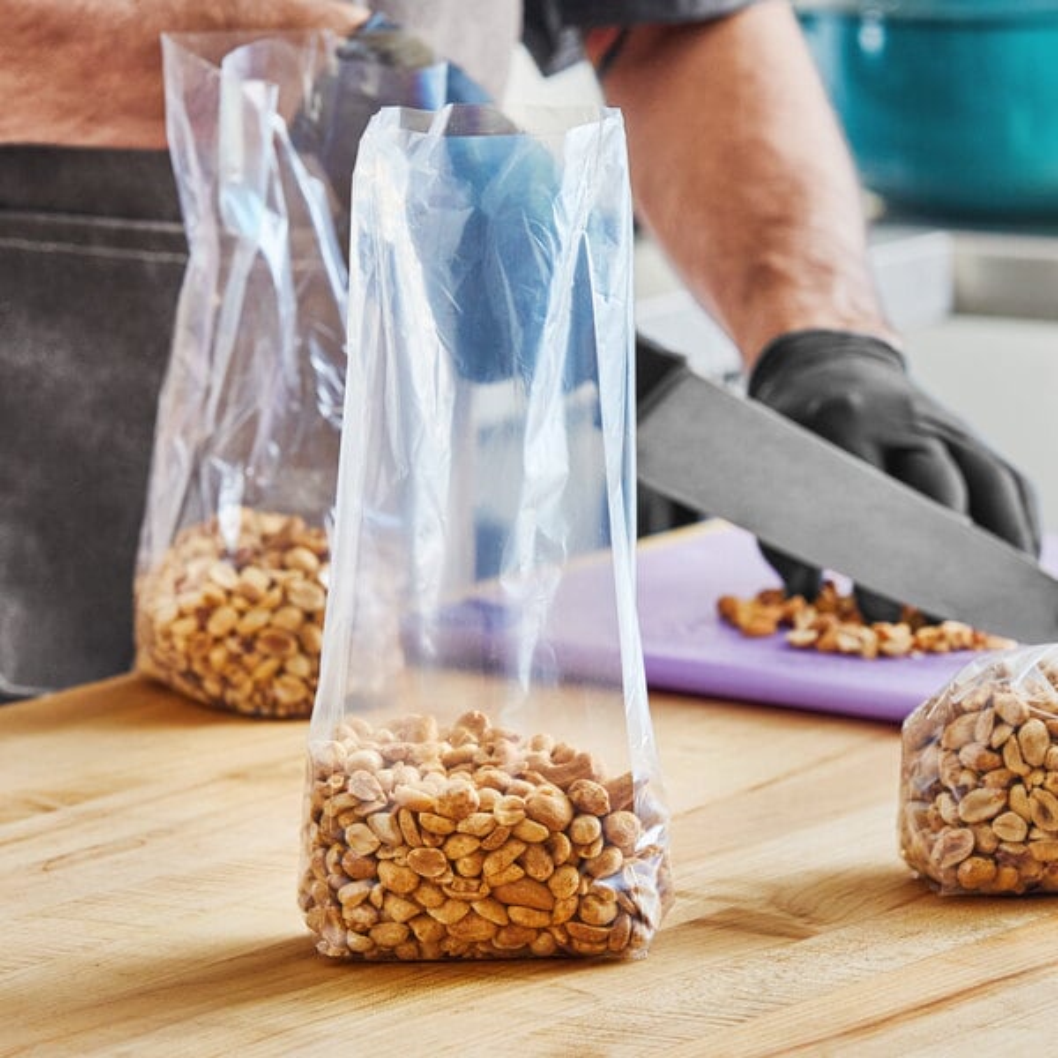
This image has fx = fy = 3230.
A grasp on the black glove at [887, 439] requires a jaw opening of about 0.1 meters.
